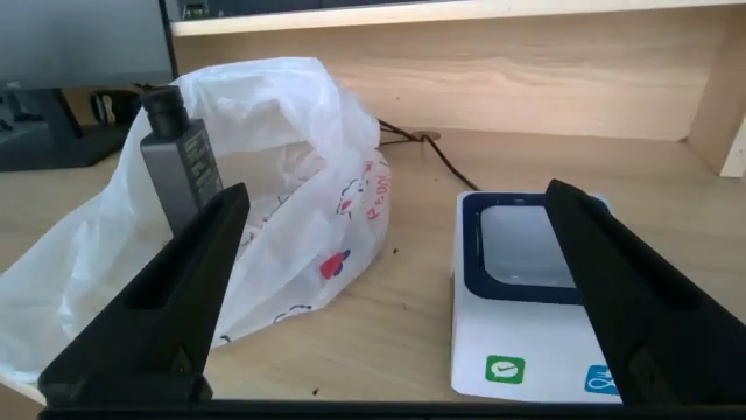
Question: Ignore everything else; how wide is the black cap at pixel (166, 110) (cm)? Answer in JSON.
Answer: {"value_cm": 3.2}

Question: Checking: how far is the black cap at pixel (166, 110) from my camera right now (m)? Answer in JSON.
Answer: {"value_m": 0.335}

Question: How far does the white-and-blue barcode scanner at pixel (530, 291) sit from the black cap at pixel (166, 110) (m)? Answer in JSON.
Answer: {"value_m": 0.323}

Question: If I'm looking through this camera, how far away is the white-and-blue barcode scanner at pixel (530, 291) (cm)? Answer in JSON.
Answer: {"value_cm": 19.5}

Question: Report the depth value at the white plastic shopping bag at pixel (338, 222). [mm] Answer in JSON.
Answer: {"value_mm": 298}

